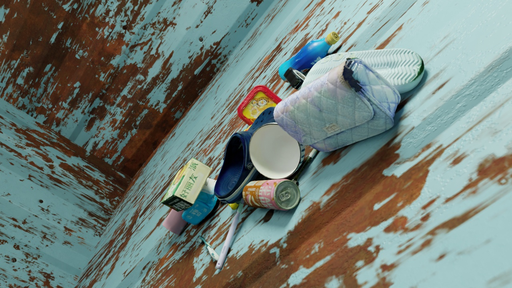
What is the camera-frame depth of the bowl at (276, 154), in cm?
76.3
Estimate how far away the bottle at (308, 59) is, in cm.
105.0
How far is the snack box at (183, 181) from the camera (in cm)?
103.6
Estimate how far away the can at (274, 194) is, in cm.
73.3
